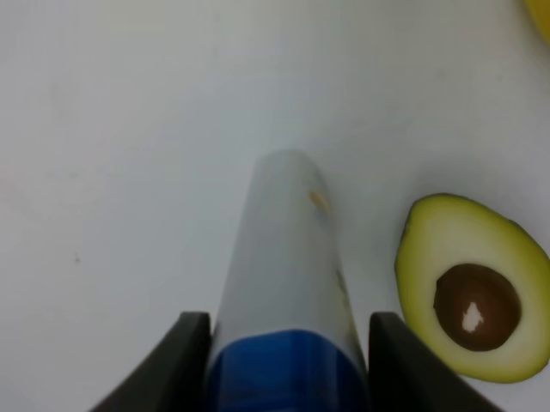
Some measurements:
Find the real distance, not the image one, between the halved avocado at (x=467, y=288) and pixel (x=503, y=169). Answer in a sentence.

The distance of the halved avocado at (x=467, y=288) from pixel (x=503, y=169) is about 0.072 metres.

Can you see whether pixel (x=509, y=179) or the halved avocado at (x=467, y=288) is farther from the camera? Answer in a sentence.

Of the two, pixel (x=509, y=179) and the halved avocado at (x=467, y=288), the farther is pixel (x=509, y=179).

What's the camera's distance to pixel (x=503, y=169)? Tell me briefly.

The photo places pixel (x=503, y=169) at a depth of 0.254 metres.

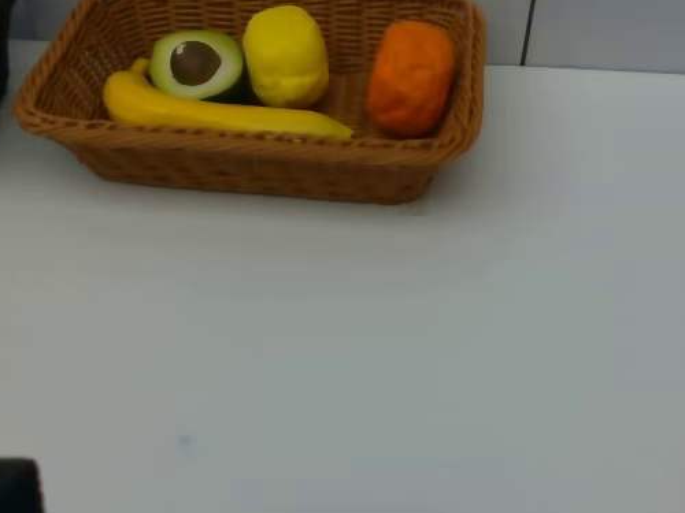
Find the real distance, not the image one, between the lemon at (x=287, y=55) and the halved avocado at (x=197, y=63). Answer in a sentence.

The distance of the lemon at (x=287, y=55) from the halved avocado at (x=197, y=63) is about 0.064 metres.

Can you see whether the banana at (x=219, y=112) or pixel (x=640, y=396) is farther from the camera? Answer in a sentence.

Of the two, the banana at (x=219, y=112) and pixel (x=640, y=396), the farther is the banana at (x=219, y=112).

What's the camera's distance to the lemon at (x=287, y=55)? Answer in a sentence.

The photo places the lemon at (x=287, y=55) at a depth of 0.562 metres.

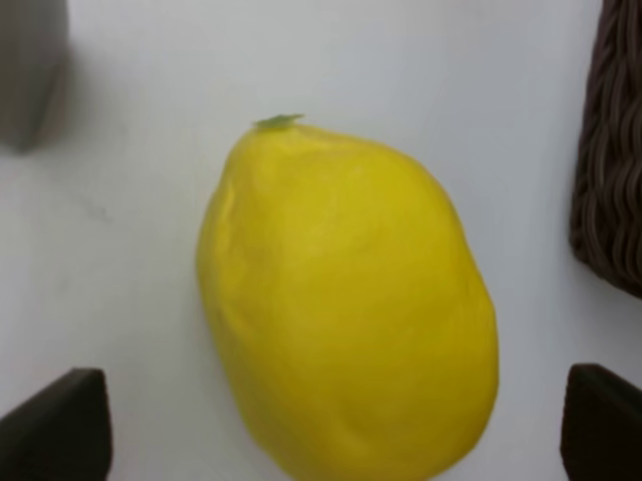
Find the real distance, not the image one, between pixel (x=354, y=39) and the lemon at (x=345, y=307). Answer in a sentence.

The distance of pixel (x=354, y=39) from the lemon at (x=345, y=307) is about 0.095 metres.

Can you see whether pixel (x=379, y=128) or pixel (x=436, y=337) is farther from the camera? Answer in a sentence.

Of the two, pixel (x=379, y=128) and pixel (x=436, y=337), the farther is pixel (x=379, y=128).

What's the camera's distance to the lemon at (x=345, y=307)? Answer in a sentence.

The photo places the lemon at (x=345, y=307) at a depth of 0.115 metres.

